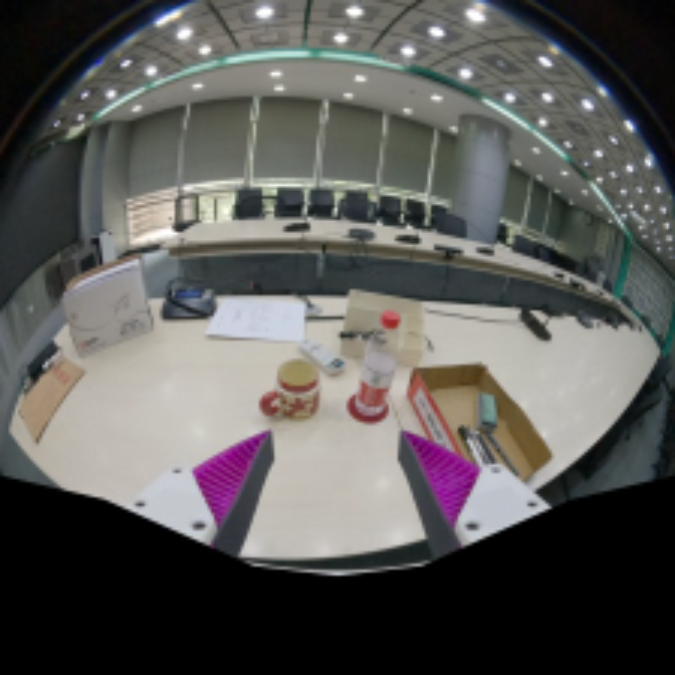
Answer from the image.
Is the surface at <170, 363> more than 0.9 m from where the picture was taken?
No

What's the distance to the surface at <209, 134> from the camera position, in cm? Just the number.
328.9

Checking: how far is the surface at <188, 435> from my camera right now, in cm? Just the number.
43.0

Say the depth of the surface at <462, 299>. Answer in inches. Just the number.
95.0

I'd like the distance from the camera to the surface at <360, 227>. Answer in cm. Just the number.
240.1

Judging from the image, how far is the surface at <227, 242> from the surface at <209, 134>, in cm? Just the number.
383.7

